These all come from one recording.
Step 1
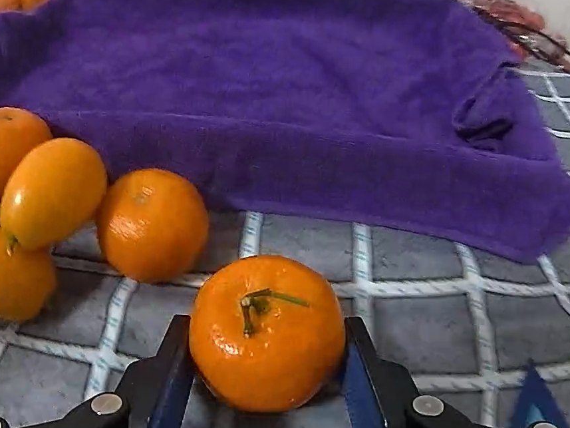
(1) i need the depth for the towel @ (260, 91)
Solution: 0.219 meters
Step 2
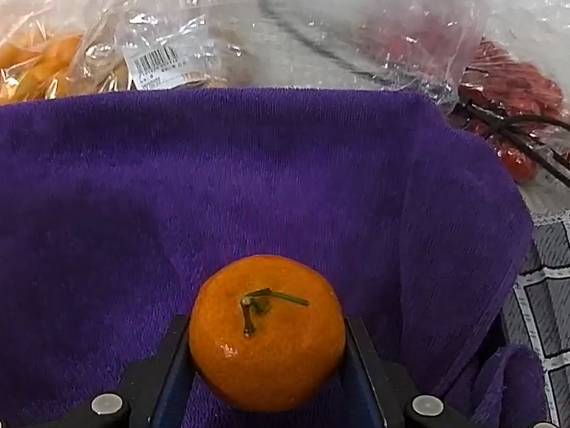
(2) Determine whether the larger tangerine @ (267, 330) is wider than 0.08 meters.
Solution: No
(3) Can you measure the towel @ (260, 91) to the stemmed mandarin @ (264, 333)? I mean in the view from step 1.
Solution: 0.162 meters
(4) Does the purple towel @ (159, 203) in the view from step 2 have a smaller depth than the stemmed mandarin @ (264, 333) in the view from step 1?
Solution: No
